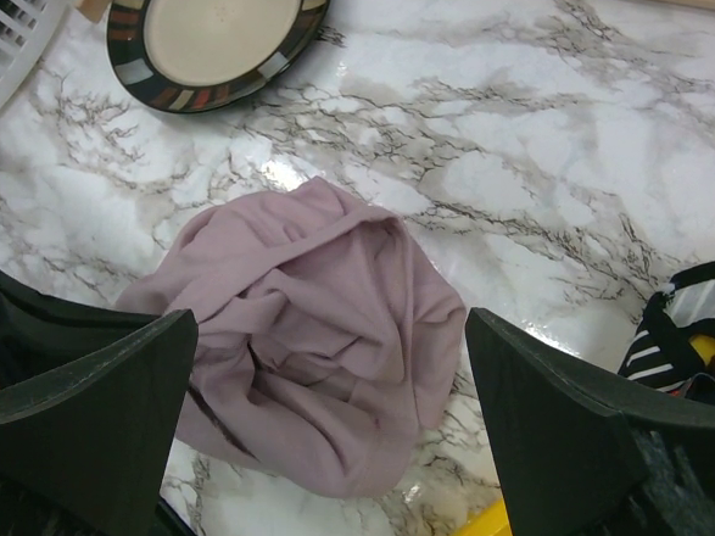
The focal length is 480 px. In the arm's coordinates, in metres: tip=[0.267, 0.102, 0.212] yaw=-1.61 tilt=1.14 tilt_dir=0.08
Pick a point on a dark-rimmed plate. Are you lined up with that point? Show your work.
Dark-rimmed plate: at (138, 74)
Where the gripper would land, going straight down: (401, 350)
Gap right in the picture ≈ -0.233 m
Gap up in the picture ≈ 0.251 m
Picture right, in the arm's axes = (cos(yaw), sin(yaw)) = (cos(-1.61), sin(-1.61)) = (-0.039, -0.999)
Picture up, in the arm's axes = (-sin(yaw), cos(yaw)) = (0.999, -0.039)
Move = gap right × picture right + gap up × picture up = -0.233 × (-0.039, -0.999) + 0.251 × (0.999, -0.039) = (0.260, 0.223) m
Target = tip + move = (0.267, 0.102) + (0.260, 0.223) = (0.527, 0.325) m
Length of the move = √(0.260² + 0.223²) = 0.343 m
Lined up (within 0.02 m)? 0.343 ≥ 0.02, so no
